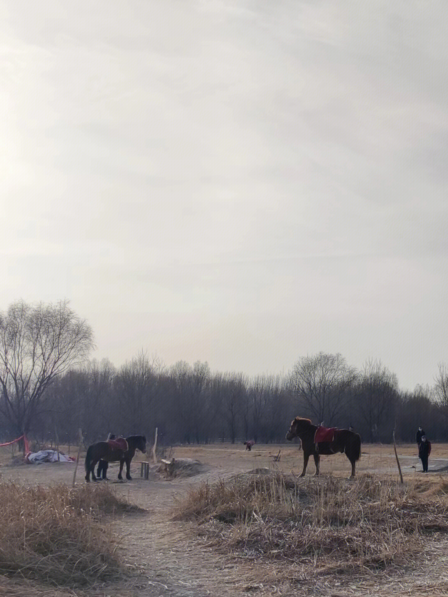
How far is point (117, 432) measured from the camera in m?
57.8

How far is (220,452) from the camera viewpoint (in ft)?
128

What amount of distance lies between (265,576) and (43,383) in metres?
39.4

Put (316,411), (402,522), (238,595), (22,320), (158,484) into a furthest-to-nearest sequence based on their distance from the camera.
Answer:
(316,411) > (22,320) > (158,484) > (402,522) > (238,595)

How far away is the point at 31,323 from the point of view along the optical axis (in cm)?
4419

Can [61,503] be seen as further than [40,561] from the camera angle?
Yes

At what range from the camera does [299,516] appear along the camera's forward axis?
33.2 ft

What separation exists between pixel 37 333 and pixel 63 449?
9063mm

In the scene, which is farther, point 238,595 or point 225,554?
point 225,554

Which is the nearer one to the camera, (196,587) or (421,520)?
(196,587)

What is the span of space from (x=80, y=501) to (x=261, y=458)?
18663 millimetres

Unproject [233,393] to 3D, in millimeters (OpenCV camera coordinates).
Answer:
(1189, 12052, 78125)

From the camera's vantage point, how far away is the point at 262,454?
1324 inches

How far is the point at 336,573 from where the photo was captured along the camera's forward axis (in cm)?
763

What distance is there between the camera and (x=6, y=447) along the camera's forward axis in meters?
44.4

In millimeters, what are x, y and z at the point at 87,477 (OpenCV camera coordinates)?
(-4011, 5275, 18047)

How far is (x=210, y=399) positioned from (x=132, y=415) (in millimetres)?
15908

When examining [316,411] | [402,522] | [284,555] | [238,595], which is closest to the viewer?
[238,595]

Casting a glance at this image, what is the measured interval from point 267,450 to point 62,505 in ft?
113

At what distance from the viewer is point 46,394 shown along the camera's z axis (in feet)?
198

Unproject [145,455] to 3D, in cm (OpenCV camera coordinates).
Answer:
(-403, 807, 3147)

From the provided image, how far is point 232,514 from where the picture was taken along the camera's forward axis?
1062 cm

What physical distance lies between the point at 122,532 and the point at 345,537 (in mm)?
3673
